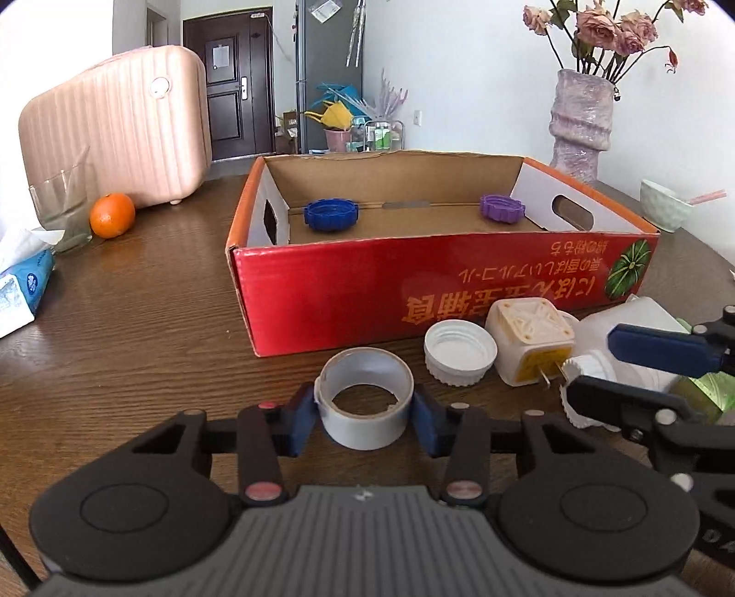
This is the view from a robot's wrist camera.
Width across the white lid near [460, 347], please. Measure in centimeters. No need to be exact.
4 cm
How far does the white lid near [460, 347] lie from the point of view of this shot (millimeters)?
182 mm
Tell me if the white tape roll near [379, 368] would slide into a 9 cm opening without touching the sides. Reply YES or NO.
YES
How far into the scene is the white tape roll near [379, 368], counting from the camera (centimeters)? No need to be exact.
16 cm
